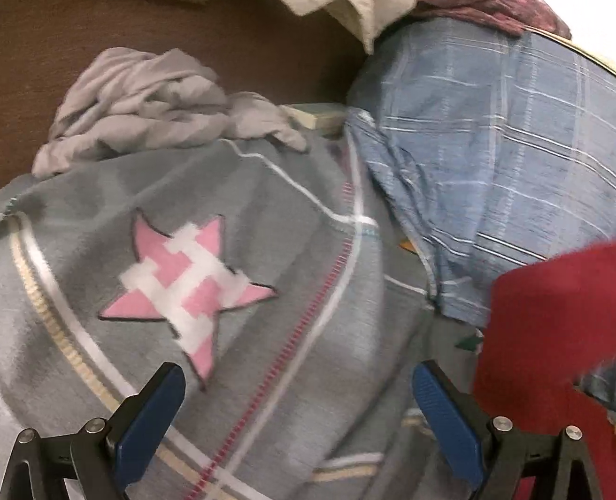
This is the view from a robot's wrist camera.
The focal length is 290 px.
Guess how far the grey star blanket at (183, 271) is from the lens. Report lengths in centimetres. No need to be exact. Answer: ~12 cm
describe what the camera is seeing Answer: Two gripper fingers are in front of a heap of cloth, including a grey striped fabric with a pink and white star, a blue plaid piece, a crumpled greyish piece and some red fabric.
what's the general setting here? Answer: a messy pile of fabrics
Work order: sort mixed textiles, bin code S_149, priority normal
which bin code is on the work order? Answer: The bin code is S_149.
